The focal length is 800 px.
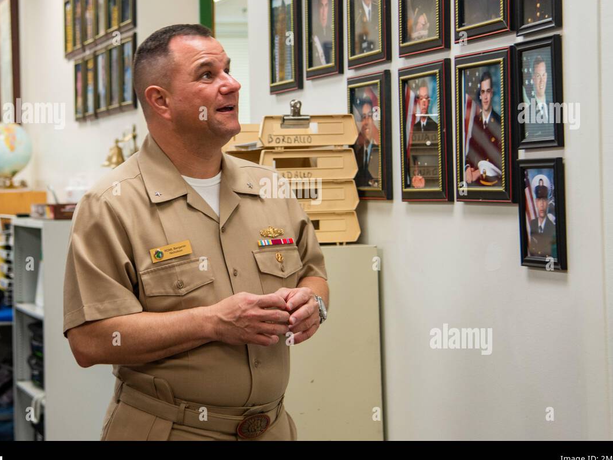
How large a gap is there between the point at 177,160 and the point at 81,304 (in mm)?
414

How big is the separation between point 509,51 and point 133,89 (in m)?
3.80

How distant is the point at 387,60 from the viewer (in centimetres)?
292

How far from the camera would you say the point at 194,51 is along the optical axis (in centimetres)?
184

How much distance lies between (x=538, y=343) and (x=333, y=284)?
87cm

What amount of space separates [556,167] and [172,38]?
3.47 feet

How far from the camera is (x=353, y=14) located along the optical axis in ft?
10.2

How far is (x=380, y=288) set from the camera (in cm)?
303

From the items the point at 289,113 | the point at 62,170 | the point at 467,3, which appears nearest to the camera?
the point at 467,3

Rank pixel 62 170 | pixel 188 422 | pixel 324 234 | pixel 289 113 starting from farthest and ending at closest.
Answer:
1. pixel 62 170
2. pixel 289 113
3. pixel 324 234
4. pixel 188 422

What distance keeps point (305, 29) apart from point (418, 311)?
4.44 feet

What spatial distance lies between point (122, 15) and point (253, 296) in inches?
174

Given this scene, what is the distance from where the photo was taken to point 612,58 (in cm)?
199

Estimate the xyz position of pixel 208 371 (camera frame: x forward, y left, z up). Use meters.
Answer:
(1.75, 0.21, -0.31)

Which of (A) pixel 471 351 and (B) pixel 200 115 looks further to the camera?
(A) pixel 471 351

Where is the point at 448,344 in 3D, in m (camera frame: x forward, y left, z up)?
(2.65, -0.46, -0.37)

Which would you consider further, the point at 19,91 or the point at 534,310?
the point at 19,91

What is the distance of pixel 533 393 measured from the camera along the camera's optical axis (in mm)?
2305

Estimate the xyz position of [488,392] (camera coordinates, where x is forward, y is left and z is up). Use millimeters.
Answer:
(2487, -558, -496)

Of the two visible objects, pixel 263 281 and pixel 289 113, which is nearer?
pixel 263 281

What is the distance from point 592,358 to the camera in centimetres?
210

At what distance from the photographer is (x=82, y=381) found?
3.69 metres

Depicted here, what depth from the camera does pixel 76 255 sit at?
1693 millimetres
